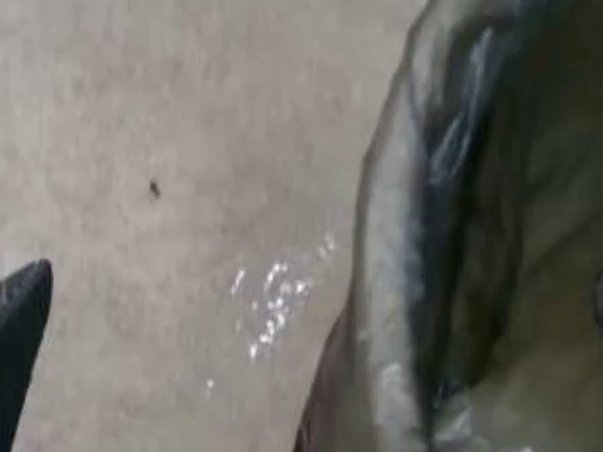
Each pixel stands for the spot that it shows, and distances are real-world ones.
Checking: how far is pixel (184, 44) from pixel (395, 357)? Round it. 38 cm
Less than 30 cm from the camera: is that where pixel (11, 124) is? No
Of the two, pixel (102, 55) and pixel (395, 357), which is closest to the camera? Pixel (395, 357)
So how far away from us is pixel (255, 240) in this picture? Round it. 43 cm
